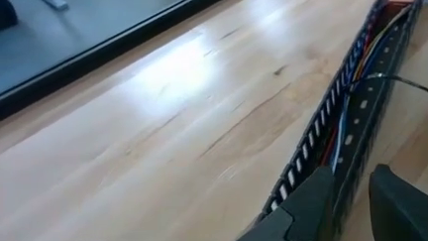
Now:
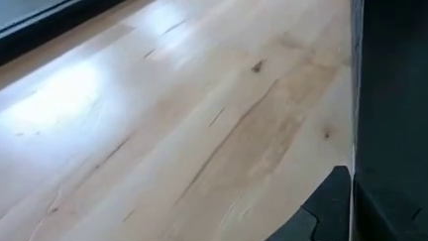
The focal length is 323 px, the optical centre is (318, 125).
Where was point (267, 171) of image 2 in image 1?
[257, 150]
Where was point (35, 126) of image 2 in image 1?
[129, 98]
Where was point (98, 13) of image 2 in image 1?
[183, 19]
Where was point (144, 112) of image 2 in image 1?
[192, 97]
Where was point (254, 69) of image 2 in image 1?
[275, 73]
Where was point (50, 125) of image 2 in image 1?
[137, 99]
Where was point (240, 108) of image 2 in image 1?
[255, 102]
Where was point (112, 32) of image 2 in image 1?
[189, 34]
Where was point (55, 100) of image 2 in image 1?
[144, 82]
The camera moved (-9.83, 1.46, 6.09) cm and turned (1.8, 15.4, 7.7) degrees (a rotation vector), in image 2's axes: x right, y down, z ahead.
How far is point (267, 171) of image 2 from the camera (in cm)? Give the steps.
In image 1: (257, 150)
Lens distortion: small
Without the rotation = (257, 150) rotated by (-1.8, -15.4, -7.7) degrees = (165, 178)
Shift in x = 165 - 267 = -102 px
Pixels from centre = 165 - 318 = -153 px
Depth = (focal length · move right - pixels from centre · move ahead) / shift = (323 · (-9.83) - (-153) · 6.09) / (-102) = (-3175.09 - (-931.77)) / (-102) = -2243.32 / (-102) = 22.0 cm
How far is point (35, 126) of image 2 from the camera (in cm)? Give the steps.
In image 1: (129, 98)
Lens distortion: too large to triangulate
Depth by eye ≈ 23.8 cm
